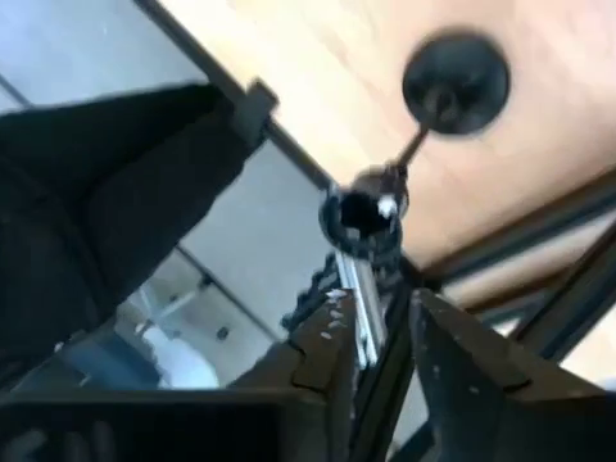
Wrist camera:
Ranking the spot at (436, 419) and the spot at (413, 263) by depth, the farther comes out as the spot at (413, 263).
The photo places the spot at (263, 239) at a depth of 171.3 centimetres.
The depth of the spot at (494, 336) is 7.1 centimetres.
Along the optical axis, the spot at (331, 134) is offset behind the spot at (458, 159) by 4.6 centimetres.
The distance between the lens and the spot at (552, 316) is 19.7 centimetres.
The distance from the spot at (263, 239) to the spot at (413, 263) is 135.8 centimetres.
